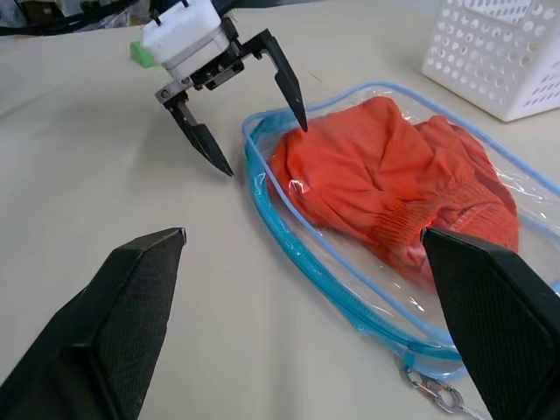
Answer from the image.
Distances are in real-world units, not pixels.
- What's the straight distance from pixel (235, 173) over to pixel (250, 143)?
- 3.8 cm
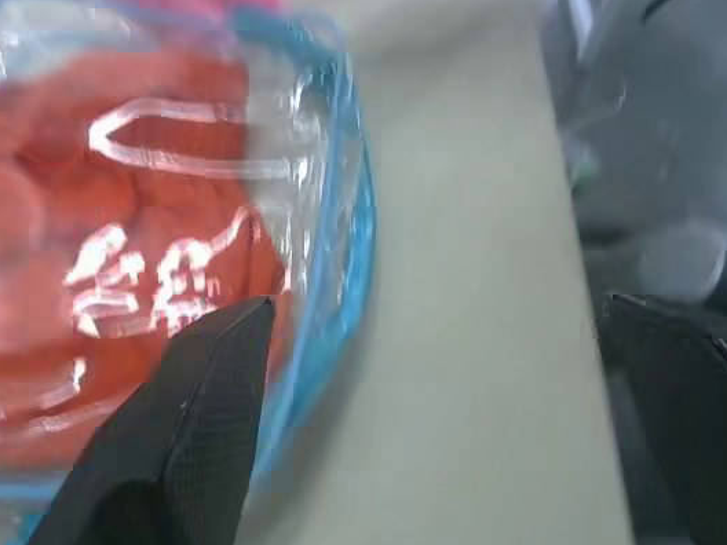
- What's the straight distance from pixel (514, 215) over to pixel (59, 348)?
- 20.3 cm
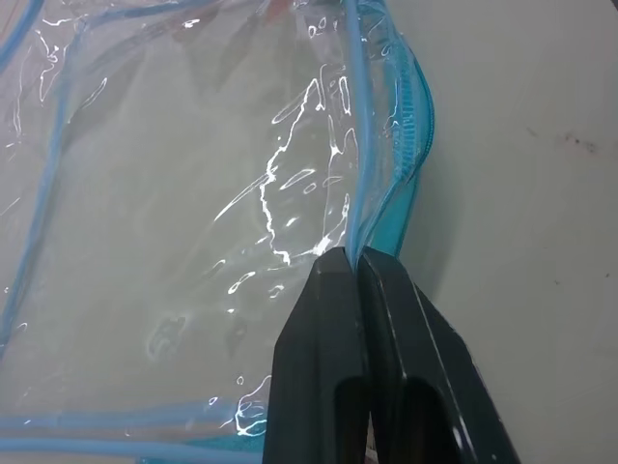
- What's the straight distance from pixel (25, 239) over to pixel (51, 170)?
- 4.0 cm
